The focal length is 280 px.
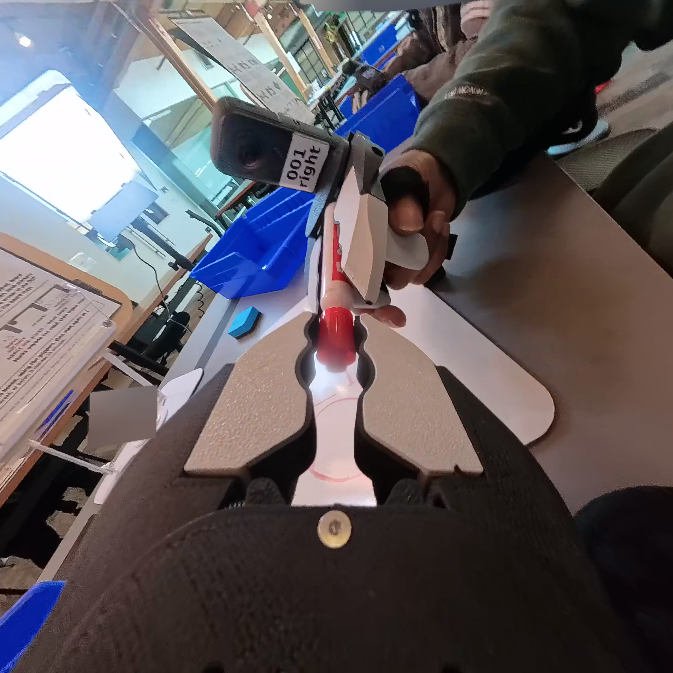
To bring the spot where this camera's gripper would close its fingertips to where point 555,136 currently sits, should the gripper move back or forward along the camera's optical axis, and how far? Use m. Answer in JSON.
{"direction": "forward", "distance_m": 0.148}

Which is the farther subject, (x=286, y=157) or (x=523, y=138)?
(x=523, y=138)

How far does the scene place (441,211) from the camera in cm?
20.3

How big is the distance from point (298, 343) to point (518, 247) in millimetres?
224

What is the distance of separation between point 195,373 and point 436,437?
1.766 feet

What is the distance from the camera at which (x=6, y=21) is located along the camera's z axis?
302.0 cm

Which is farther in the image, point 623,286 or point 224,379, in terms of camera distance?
point 623,286

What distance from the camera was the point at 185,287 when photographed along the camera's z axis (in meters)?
2.049

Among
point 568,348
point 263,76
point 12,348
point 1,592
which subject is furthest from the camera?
point 1,592

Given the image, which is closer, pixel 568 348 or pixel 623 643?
pixel 623 643

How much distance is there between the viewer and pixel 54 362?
1.256 ft

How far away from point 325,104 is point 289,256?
71.36 inches

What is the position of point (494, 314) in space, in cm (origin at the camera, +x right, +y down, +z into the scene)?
(11.7, -1.7, 21.0)

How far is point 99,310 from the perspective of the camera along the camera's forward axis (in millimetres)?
441

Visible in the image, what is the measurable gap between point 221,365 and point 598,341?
18.65 inches

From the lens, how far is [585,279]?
0.184 metres

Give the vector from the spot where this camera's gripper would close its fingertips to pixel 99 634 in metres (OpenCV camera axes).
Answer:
(-0.032, 0.050, -0.106)

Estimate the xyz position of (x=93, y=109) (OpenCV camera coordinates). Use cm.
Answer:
(-48.3, -45.1, 56.1)

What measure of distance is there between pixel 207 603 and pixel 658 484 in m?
0.168

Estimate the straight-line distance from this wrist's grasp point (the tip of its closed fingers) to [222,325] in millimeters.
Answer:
524

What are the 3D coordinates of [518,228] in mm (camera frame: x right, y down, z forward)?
(159, -95, 247)

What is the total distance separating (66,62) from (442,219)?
6349 millimetres

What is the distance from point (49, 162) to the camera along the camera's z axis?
1.781ft

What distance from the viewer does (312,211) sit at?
0.233m

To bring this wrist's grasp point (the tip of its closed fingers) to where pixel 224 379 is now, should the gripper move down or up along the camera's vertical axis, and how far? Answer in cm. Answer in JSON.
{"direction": "down", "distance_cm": 2.2}

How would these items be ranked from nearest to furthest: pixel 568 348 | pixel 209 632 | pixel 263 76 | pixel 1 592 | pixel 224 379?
pixel 209 632, pixel 224 379, pixel 568 348, pixel 263 76, pixel 1 592

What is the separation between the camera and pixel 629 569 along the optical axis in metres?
0.097
